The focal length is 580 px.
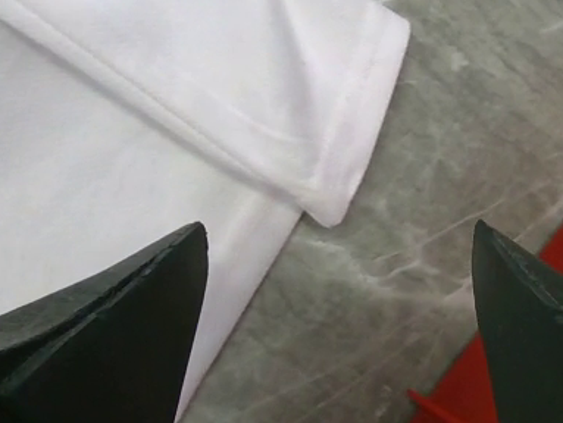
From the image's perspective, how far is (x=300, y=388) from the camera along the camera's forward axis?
21.3 centimetres

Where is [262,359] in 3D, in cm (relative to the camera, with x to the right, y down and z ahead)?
(-0.6, 5.1, 20.9)

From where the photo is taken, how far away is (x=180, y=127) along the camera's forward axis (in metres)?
0.188

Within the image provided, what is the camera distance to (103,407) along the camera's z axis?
0.317 feet

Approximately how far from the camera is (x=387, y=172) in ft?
0.718

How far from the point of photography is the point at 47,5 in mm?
182

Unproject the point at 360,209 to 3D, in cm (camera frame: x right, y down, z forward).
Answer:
(3.0, -0.1, 21.7)

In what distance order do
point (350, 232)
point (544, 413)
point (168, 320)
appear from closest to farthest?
point (544, 413) → point (168, 320) → point (350, 232)

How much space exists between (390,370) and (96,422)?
148 mm

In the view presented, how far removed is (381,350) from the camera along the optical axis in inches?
8.70

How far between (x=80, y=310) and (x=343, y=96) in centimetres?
13.2

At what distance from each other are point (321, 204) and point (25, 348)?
0.411ft

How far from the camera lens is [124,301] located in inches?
4.04

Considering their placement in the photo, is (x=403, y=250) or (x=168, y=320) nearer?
(x=168, y=320)

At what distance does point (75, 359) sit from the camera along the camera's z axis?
0.087 m

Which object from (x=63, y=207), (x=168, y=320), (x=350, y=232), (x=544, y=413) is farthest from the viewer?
(x=350, y=232)

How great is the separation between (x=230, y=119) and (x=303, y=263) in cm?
5.8

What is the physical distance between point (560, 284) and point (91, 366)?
0.077 metres

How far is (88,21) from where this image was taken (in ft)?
0.604

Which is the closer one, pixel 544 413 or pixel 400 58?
pixel 544 413

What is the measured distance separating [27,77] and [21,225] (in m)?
0.045

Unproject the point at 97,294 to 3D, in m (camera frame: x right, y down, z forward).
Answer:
(-0.030, 0.014, 0.102)

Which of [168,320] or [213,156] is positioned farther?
[213,156]
